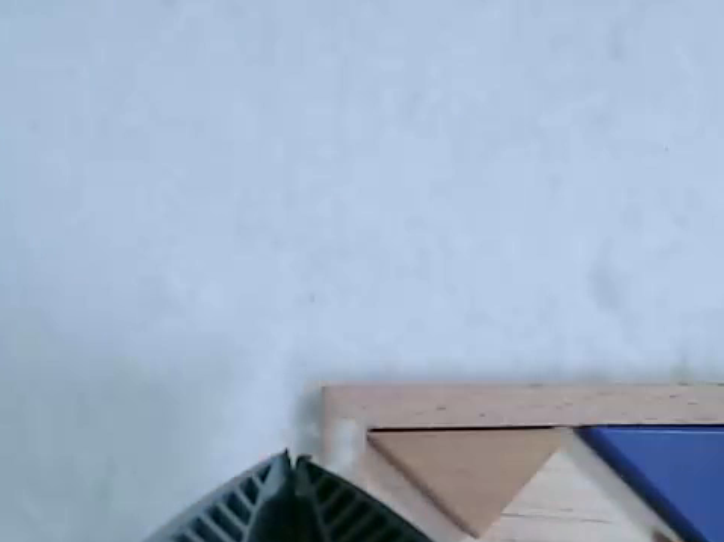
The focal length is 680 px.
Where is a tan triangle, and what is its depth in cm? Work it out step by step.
Pixel: (467, 470)
Edge pixels: (464, 429), (464, 532)
Apparent span = 532 - 429 = 103 px
True span ≈ 2.4 cm
Distance = focal length · true span / apparent span = 680 · 2.4 / 103 = 15.8 cm
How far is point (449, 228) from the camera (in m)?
0.174
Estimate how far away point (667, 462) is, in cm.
15.9
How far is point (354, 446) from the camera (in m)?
0.155
